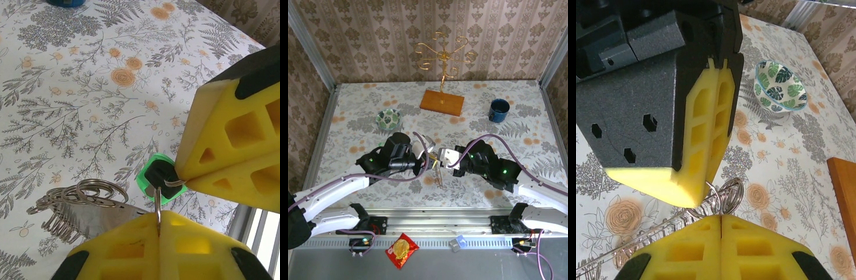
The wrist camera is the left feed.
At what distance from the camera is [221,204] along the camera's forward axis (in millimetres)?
309

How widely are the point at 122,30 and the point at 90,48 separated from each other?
8.5 centimetres

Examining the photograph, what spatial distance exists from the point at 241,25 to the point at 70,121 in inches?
20.86

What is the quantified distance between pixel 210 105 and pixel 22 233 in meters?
0.248

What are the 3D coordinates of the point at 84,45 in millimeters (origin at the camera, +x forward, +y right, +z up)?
(388, -92, 159)

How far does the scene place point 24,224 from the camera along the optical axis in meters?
0.245

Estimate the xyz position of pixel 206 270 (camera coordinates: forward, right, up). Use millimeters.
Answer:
(59, 18, -35)

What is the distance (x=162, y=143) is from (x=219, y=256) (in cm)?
27.7

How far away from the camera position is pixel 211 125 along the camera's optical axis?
0.229 feet

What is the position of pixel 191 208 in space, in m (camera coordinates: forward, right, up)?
(0.296, 0.069, -0.091)

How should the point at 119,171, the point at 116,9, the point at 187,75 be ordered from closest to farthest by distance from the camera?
1. the point at 119,171
2. the point at 187,75
3. the point at 116,9

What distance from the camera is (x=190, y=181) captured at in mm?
80

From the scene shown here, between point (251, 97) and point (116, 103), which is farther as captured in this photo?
point (116, 103)

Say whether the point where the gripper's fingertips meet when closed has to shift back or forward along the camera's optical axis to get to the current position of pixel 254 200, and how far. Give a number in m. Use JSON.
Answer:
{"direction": "back", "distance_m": 0.018}

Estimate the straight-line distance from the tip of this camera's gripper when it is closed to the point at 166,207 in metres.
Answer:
0.205

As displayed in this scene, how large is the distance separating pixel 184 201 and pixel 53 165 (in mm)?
173

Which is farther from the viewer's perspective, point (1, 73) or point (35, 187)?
point (1, 73)

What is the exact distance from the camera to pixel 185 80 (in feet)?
1.341

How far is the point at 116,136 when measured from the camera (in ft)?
1.052

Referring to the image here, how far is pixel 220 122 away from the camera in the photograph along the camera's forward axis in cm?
6.9

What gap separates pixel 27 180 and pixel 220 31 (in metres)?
0.505

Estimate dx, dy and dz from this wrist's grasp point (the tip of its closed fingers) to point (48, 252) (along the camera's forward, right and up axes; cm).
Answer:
(14.5, -10.2, -8.1)

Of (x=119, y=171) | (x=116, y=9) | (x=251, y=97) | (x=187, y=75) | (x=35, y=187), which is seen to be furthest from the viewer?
(x=116, y=9)

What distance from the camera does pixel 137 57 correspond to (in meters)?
0.408

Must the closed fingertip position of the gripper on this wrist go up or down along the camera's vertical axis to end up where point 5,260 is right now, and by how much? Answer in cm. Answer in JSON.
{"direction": "down", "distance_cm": 8.3}

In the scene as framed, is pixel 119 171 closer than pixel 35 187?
No

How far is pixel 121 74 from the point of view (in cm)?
37.9
